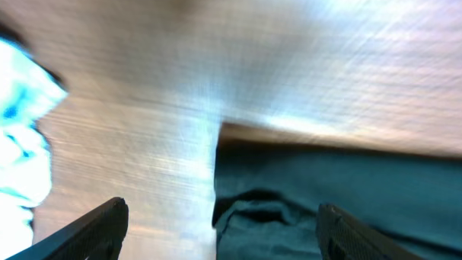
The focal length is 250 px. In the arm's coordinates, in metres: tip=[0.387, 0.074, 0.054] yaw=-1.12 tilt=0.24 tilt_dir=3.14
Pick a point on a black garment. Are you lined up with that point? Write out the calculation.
Black garment: at (400, 190)
Going straight down, the gripper lands at: (234, 110)
Gap right in the picture ≈ 0.119 m
Gap up in the picture ≈ -0.057 m
Picture right, in the arm's axes = (cos(yaw), sin(yaw)) = (cos(-1.12), sin(-1.12)) = (0.436, -0.900)
Picture up, in the arm's axes = (-sin(yaw), cos(yaw)) = (0.900, 0.436)
Move = gap right × picture right + gap up × picture up = 0.119 × (0.436, -0.900) + (-0.057) × (0.900, 0.436) = (0.001, -0.132) m
Target = tip + move = (0.387, 0.074) + (0.001, -0.132) = (0.388, -0.058) m
Distance to move = √(0.001² + (-0.132)²) = 0.132 m
Lined up (within 0.02 m)? 0.132 ≥ 0.02, so no
